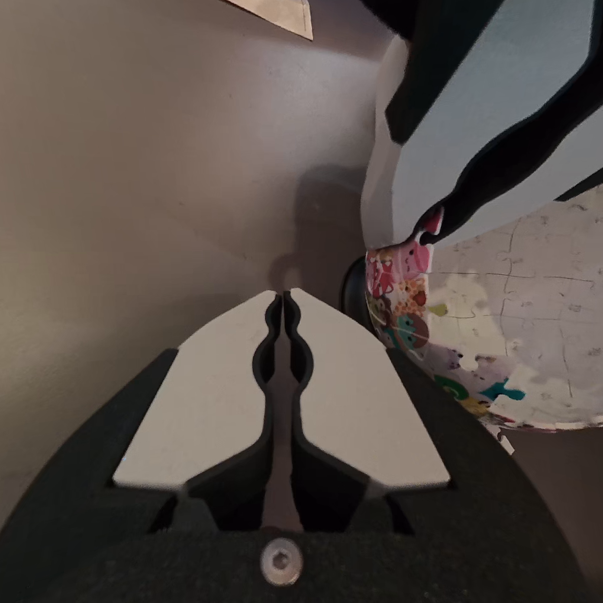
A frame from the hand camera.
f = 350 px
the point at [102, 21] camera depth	17.5 cm
